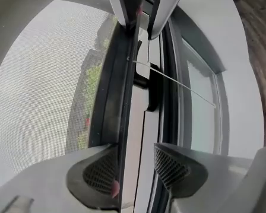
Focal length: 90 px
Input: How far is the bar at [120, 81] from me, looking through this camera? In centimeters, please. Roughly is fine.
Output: About 10 centimeters from the camera.
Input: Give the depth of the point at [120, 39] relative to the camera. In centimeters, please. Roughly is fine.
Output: The camera is 10 centimeters from the point at [120, 39].
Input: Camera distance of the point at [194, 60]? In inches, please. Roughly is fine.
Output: Roughly 22 inches from the viewpoint.
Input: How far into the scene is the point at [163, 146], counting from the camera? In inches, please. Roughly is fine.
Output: Maybe 4 inches.
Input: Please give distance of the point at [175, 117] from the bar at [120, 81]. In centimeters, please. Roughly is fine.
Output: Approximately 14 centimeters.
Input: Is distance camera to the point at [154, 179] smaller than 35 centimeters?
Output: yes
